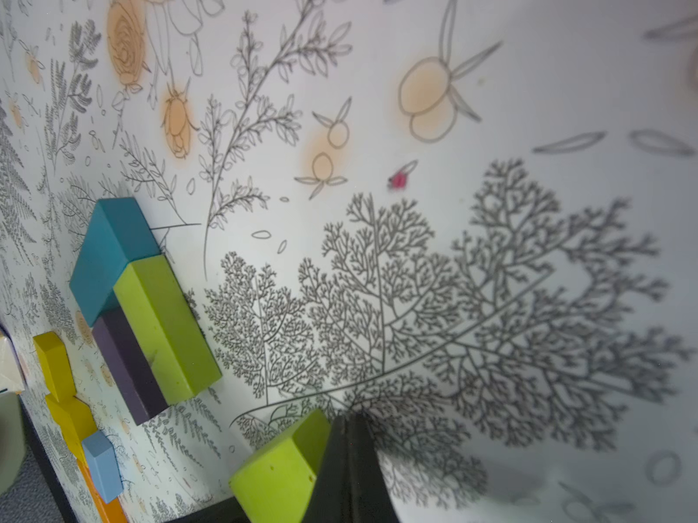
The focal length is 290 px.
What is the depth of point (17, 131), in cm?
20.5
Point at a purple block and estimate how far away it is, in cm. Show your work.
Position in the image: (125, 366)
Edge pixels: (102, 312), (153, 417)
Size in the image = √((153 - 102)² + (417 - 312)²) = 117 px
True size ≈ 6.1 cm
Distance = focal length · true size / size in the image = 290 · 6.1 / 117 = 15.1 cm
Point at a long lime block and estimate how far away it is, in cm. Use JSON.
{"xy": [167, 325], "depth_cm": 12.5}
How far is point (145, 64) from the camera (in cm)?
10.9
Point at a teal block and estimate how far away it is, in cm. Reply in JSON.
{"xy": [107, 253], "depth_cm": 13.5}
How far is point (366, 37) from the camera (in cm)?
6.5
